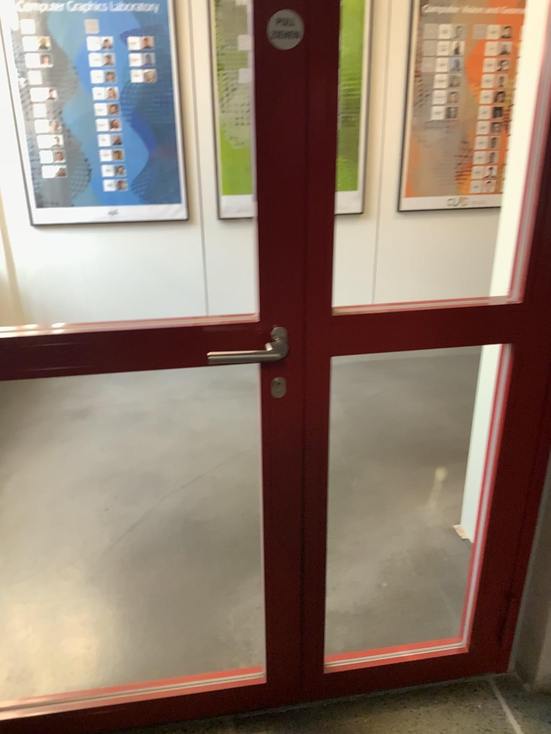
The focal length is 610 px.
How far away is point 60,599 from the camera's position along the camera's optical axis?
80.4 inches

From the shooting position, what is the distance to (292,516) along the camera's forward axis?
1.43 m

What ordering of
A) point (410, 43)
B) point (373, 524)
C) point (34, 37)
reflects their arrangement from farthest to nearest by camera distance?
point (410, 43), point (34, 37), point (373, 524)

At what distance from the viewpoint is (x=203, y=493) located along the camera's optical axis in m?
2.58

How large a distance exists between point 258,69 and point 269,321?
0.46 metres

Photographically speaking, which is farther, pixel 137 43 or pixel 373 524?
pixel 137 43

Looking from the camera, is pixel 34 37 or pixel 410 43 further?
pixel 410 43

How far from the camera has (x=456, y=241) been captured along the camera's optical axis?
13.4ft

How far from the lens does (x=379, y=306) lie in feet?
4.23

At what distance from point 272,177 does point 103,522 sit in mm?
1732

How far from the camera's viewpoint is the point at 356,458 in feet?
9.23

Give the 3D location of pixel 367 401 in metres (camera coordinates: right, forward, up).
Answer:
(0.49, 3.35, -0.20)

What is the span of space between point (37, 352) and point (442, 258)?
133 inches

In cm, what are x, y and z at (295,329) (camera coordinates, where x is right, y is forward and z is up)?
(4, 124, 7)

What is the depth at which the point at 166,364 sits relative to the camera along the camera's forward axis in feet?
4.03

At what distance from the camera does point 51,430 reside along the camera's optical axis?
10.2 feet

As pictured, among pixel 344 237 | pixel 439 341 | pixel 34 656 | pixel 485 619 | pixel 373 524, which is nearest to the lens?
pixel 439 341

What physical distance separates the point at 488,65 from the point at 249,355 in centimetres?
329

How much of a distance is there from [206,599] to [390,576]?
626 millimetres

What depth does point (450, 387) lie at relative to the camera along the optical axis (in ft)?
11.6

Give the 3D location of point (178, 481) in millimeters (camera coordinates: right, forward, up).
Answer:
(-428, 2662, -507)

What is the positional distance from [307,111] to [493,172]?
3.22 m

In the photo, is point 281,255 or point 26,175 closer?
point 281,255
